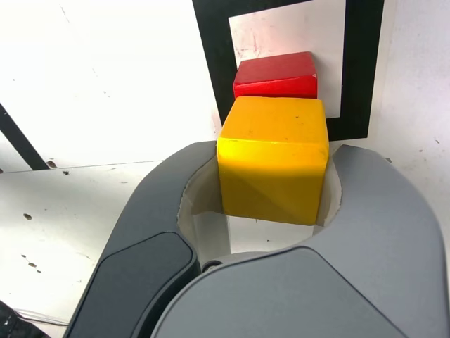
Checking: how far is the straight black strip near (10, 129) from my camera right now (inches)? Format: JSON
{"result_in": 9.0}

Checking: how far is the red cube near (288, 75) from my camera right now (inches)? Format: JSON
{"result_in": 5.1}

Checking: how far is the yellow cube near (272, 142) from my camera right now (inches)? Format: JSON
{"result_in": 3.8}

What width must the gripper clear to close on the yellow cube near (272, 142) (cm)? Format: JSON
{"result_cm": 3.8}

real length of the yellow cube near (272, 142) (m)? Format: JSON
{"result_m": 0.055}

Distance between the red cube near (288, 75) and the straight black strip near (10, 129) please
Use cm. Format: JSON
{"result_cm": 23.2}

